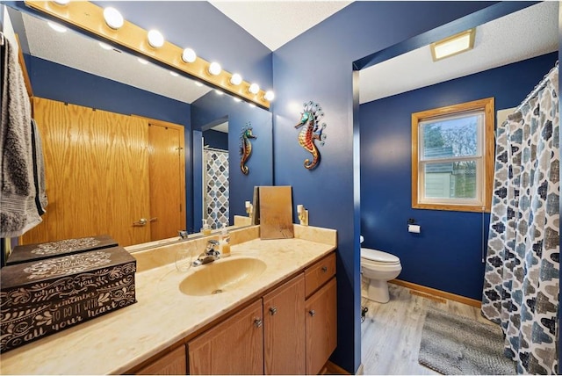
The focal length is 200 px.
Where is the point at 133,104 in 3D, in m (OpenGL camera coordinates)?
(-0.77, 0.43, -1.06)

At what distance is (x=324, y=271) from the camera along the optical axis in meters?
1.32

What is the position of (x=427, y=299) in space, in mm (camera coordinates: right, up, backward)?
(1690, -1284, -2348)

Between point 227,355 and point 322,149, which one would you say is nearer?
point 227,355

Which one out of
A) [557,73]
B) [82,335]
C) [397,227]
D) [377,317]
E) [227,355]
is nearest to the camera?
[82,335]

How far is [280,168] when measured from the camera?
177cm

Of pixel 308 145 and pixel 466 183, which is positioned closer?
pixel 308 145

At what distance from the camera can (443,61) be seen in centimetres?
196

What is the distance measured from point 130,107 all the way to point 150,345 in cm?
107

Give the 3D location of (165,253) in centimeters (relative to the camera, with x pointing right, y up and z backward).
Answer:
(-64, -36, -113)

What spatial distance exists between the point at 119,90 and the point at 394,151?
2838 mm

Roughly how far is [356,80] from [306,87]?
0.37 metres

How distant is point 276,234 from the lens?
1646mm

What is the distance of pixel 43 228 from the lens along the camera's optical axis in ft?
2.79

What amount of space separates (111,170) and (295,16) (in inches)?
59.8

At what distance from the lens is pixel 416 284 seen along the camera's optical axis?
252 cm

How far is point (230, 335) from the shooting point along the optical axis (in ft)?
2.48

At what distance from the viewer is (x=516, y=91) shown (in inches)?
77.7

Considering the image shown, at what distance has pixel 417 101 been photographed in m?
2.50

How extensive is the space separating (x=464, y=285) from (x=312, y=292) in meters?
2.14

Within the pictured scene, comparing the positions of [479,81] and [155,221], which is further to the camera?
[479,81]

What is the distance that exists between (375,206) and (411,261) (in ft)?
2.62

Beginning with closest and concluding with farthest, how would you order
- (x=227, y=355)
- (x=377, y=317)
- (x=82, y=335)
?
(x=82, y=335)
(x=227, y=355)
(x=377, y=317)
